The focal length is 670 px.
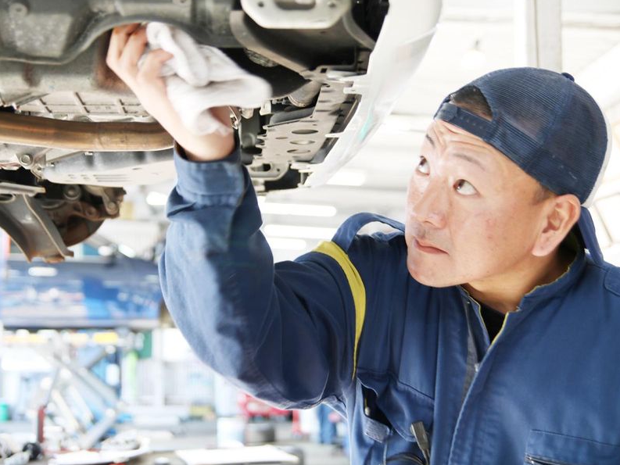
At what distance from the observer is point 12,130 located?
1.44 meters

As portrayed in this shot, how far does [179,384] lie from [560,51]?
9871 millimetres

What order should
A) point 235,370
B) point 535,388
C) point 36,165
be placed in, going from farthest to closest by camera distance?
point 36,165, point 535,388, point 235,370

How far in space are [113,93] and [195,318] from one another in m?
0.44

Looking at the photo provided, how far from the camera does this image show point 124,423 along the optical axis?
9.34 m

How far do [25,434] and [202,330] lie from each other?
8338mm

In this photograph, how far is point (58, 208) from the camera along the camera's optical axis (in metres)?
2.50

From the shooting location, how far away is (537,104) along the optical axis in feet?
4.53

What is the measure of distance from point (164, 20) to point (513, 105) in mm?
732

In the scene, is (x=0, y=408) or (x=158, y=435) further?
(x=0, y=408)

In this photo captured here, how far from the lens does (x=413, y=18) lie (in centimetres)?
108

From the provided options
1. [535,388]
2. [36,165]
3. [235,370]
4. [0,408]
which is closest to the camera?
[235,370]

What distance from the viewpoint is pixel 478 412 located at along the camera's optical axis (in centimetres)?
140

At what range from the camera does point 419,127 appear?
6119 mm

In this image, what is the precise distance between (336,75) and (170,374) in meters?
10.7

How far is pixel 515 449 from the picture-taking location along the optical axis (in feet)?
4.51

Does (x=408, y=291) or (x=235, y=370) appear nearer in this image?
(x=235, y=370)

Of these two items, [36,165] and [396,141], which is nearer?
[36,165]

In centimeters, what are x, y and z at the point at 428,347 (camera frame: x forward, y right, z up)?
(150, 26, -26)

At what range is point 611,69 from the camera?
4683mm

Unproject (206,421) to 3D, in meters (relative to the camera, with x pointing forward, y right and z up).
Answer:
(9.83, -1.52, -2.77)

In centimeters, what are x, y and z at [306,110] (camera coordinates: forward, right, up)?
(149, -1, 27)

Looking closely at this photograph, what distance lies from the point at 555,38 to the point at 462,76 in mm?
2785
